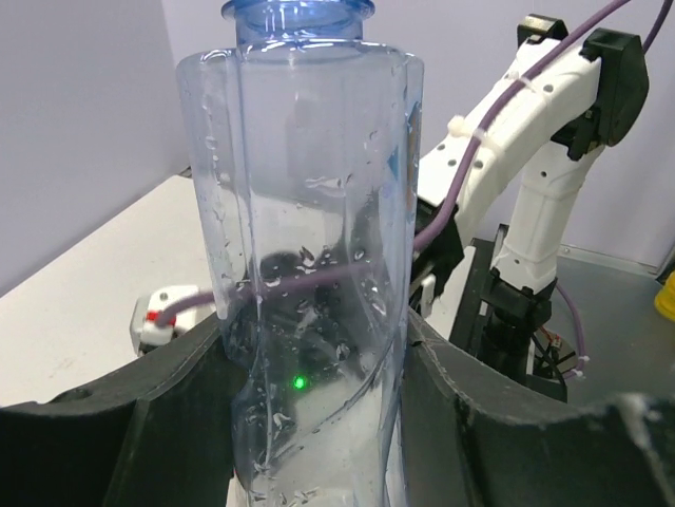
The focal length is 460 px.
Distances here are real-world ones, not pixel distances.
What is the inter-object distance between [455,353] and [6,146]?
2.725 ft

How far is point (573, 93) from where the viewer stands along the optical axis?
364 millimetres

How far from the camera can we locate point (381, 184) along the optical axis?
0.092 meters

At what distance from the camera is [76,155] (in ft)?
2.701

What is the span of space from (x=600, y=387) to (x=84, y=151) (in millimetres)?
933

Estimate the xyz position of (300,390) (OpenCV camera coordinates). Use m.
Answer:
(-0.008, 0.031, 0.103)

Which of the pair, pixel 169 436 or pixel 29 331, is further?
pixel 29 331

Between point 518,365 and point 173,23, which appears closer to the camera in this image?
point 518,365

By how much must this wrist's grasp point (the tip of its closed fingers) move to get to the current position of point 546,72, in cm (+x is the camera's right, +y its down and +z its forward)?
(17.4, -16.4, 21.7)

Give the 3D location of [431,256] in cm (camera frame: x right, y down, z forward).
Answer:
(6.7, 0.2, 32.5)

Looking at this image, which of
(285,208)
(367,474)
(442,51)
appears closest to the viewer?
(285,208)

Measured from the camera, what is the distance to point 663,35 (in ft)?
2.081

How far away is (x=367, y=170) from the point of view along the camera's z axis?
8.9 centimetres

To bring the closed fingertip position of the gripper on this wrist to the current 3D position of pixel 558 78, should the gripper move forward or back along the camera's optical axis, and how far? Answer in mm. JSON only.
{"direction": "forward", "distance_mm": 210}

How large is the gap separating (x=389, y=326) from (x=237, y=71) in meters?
0.063

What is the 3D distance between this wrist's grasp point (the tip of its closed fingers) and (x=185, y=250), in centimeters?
75.5

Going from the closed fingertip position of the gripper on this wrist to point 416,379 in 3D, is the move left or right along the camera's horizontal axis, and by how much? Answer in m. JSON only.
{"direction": "right", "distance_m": 0.023}

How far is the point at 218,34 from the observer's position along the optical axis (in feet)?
3.004

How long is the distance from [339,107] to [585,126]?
1.338 ft

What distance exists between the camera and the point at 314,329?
0.322 feet

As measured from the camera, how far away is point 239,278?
0.094 meters

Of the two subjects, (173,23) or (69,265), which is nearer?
(69,265)

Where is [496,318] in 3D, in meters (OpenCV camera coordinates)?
(0.222, 0.091, 0.637)

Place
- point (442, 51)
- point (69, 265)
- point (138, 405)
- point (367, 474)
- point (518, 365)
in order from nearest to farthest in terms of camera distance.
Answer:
point (138, 405)
point (367, 474)
point (518, 365)
point (442, 51)
point (69, 265)

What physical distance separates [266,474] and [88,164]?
0.895 m

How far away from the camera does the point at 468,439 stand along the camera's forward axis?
0.203 ft

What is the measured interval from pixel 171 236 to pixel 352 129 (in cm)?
86.4
